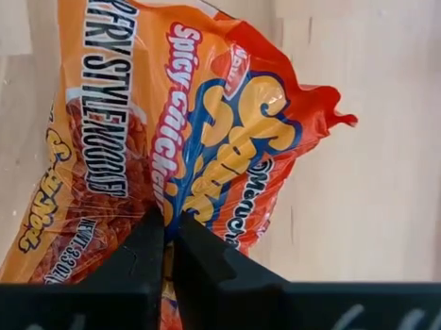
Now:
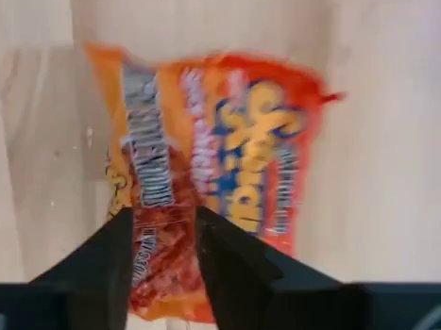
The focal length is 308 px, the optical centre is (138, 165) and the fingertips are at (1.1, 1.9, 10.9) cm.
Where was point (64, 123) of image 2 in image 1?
[24, 131]
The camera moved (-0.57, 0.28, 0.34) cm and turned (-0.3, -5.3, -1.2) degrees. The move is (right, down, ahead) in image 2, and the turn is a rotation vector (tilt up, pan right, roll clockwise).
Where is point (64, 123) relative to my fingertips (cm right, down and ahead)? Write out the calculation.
In image 1: (24, 131)
Lens distortion: small
With the camera's turn undone = (24, 131) rotated by (0.3, 5.3, 1.2) degrees = (56, 128)
Parallax in x = 56 - 64 = -8 px, too small to triangulate
Estimated depth ≈ 18.0 cm
Right of the camera = (x - centre x) · depth / focal length = (64 - 138) · 18.0 / 308 = -4.3 cm
Down from the camera = (y - centre y) · depth / focal length = (123 - 165) · 18.0 / 308 = -2.5 cm
From the fingertips = (right, down, depth) - fingertips = (-4.3, -2.5, 18.0) - (1.1, 1.9, 10.9) = (-5.4, -4.4, 7.1) cm
Between the fingers? no
